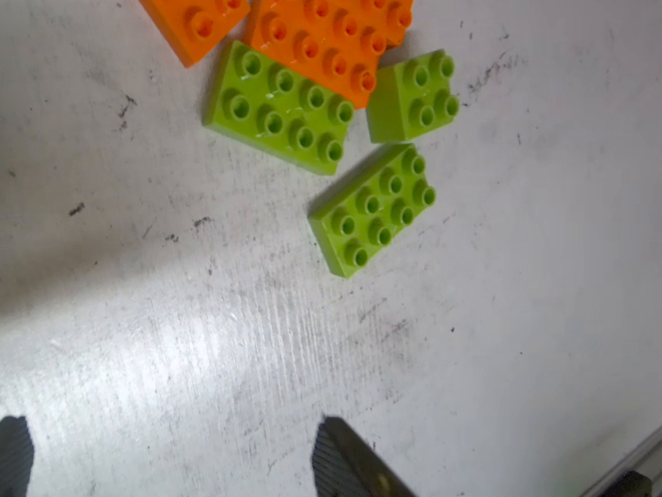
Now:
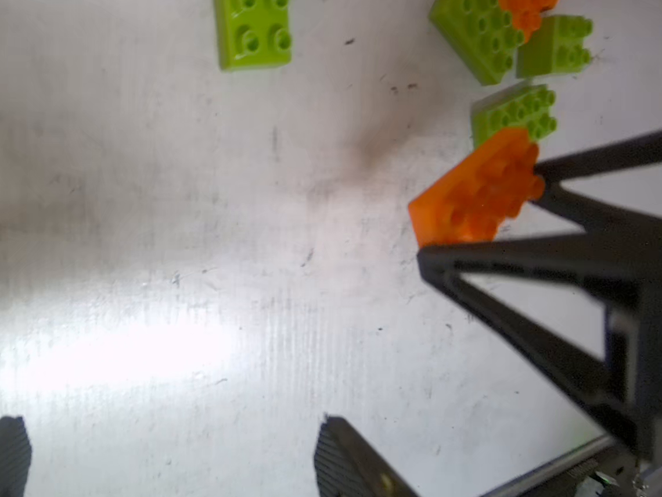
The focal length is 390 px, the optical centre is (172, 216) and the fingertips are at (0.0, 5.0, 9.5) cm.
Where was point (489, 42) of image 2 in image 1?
[298, 134]
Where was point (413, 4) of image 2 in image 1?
[174, 116]
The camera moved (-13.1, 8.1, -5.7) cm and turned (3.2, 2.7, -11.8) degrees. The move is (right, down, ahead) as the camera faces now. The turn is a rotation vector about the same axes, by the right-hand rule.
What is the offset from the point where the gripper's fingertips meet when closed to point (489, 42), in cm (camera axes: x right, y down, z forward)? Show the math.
Match in image 1: (298, 134)
Lens distortion: small
Corrected for the turn = (298, 134) rotated by (-3.2, -2.7, 11.8) degrees = (289, 182)
Shift in x = 289 - 489 = -200 px
Pixels from centre = 289 - 172 = 117 px
Depth = (focal length * move right - pixels from centre * move ahead) / shift = (390 * (-13.1) - 117 * (-5.7)) / (-200) = (-5109 - (-666.9)) / (-200) = -4442.1 / (-200) = 22.2 cm
Right of the camera ≈ 18.2 cm
Down from the camera ≈ -9.3 cm
Offset = (right, down, depth) - fingertips = (18.2, -9.3, 22.2) - (0.0, 5.0, 9.5) = (18.2, -14.3, 12.7) cm
Between the fingers? no
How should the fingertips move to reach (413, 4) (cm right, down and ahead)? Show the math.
Match in image 1: (174, 116)
Lens distortion: small
Corrected for the turn = (174, 116) rotated by (-3.2, -2.7, 11.8) degrees = (174, 139)
Shift in x = 174 - 413 = -239 px
Pixels from centre = 174 - 172 = 2 px
Depth = (focal length * move right - pixels from centre * move ahead) / shift = (390 * (-13.1) - 2 * (-5.7)) / (-239) = (-5109 - (-11.4)) / (-239) = -5097.6 / (-239) = 21.3 cm
Right of the camera ≈ 13.2 cm
Down from the camera ≈ -10.9 cm
Offset = (right, down, depth) - fingertips = (13.2, -10.9, 21.3) - (0.0, 5.0, 9.5) = (13.2, -15.9, 11.8) cm
Between the fingers? no
